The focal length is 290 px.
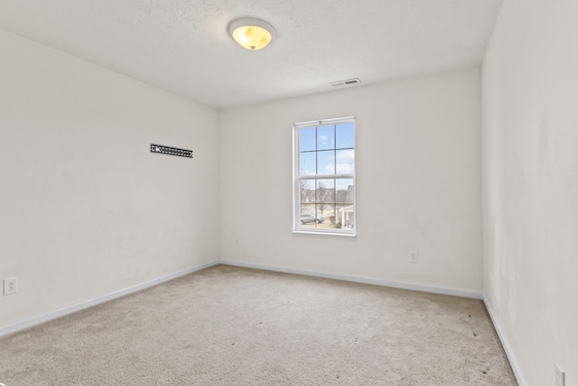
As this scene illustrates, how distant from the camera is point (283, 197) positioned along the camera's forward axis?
4345 mm

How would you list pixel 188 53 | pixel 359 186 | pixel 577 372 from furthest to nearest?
pixel 359 186 > pixel 188 53 > pixel 577 372

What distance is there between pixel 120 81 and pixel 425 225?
3892mm

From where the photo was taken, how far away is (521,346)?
172cm

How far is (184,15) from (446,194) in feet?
10.2

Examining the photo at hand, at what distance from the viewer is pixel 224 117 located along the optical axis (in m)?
4.82

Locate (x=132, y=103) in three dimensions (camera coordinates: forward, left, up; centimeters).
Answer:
(354, 186, 107)

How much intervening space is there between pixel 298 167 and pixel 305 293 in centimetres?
180

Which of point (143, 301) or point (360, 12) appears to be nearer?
point (360, 12)

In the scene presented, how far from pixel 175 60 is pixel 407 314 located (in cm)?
341

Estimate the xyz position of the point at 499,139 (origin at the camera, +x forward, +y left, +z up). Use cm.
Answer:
(222, -160, 41)

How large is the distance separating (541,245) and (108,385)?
2498 mm

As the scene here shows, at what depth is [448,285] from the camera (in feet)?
10.9

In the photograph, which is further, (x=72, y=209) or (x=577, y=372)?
(x=72, y=209)

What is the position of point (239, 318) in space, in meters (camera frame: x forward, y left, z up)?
(2.75, 0.46, -1.17)

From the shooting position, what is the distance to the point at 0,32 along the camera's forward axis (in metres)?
2.48

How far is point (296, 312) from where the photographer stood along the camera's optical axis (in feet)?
9.47

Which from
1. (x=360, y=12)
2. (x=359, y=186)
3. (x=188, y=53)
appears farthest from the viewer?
(x=359, y=186)

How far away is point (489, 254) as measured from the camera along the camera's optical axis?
272 cm

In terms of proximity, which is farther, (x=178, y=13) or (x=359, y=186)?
(x=359, y=186)

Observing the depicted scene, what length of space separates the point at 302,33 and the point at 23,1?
2.05m

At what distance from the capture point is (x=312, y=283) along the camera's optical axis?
3.76 metres

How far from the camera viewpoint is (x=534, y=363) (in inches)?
58.6
